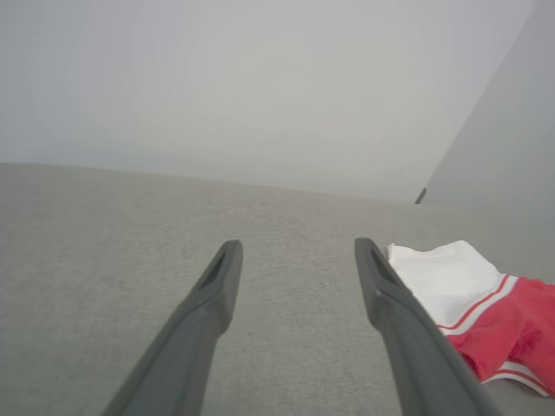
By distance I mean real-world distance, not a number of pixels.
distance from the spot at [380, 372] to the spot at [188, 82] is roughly 48.8cm
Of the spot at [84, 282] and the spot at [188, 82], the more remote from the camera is the spot at [188, 82].
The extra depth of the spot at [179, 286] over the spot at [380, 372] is 3.8cm.
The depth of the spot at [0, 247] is 26.4cm.
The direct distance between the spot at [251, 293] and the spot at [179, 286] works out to 6.0cm.
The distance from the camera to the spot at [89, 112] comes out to 48.9cm.
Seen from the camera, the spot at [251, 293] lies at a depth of 24.9cm.
